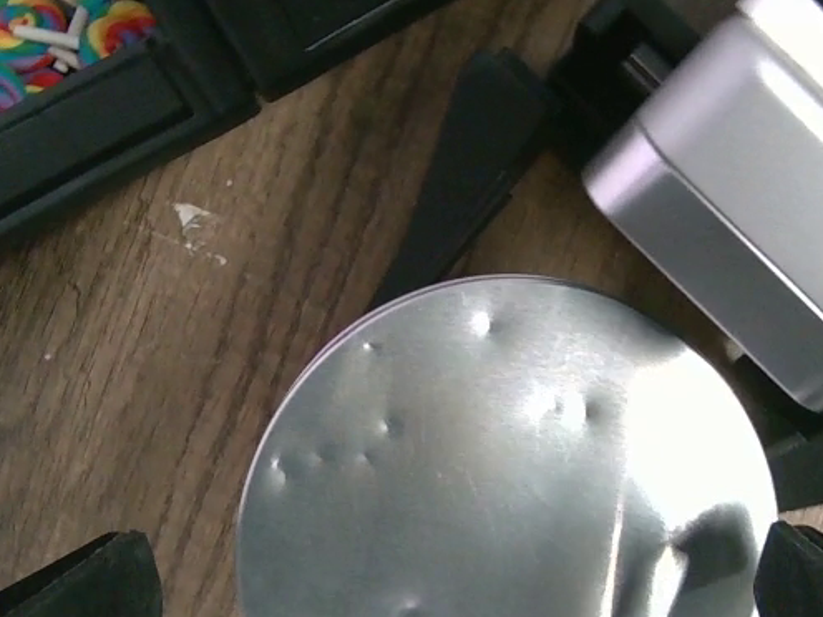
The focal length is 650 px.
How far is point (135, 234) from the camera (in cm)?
19.6
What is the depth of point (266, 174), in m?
0.20
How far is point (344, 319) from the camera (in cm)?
19.8
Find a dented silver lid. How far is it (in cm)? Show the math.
Position in the image: (498, 493)
Edge pixels: (243, 499), (774, 499)
Span in the image = 774 − 243 = 531 px
Real span ≈ 8.1 cm
Depth = focal length × real span / span in the image = 650 × 8.1 / 531 = 9.9 cm
